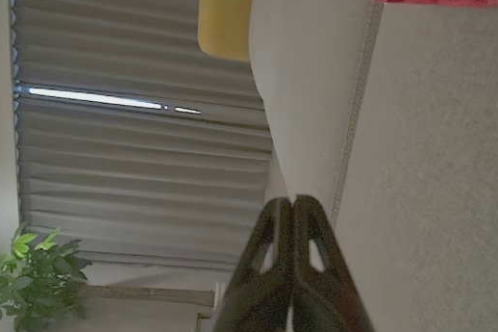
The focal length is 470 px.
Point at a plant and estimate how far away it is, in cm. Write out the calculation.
Pixel: (37, 278)
Edge pixels: (9, 250), (65, 316)
Size in the image = √((65 − 9)² + (316 − 250)²) = 87 px
Real size ≈ 62.4 cm
Distance from the camera = focal length × real size ÷ size in the image = 470 × 62.4 ÷ 87 = 337.1 cm
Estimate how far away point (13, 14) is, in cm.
338.3
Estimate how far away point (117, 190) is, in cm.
396.4
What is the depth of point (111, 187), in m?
3.952
